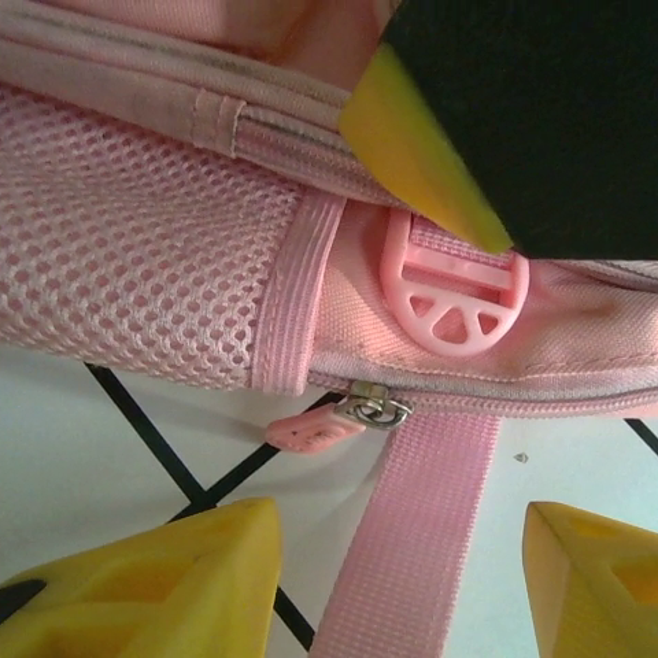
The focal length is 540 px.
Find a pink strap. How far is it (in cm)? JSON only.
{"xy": [425, 520], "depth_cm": 12.1}
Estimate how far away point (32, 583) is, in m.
0.06
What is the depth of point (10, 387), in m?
0.13
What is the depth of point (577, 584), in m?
0.07
